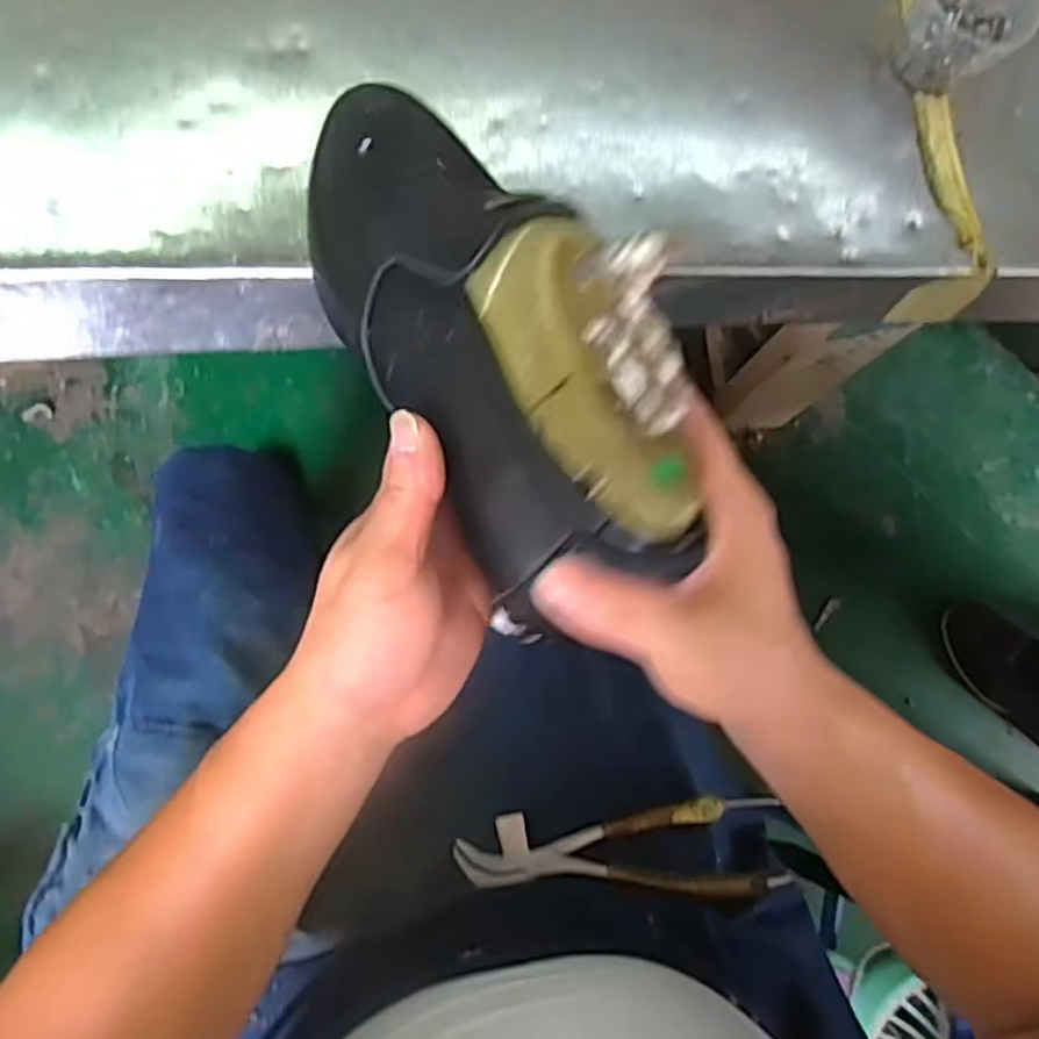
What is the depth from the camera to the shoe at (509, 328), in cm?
32.7
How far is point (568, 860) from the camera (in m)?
0.494
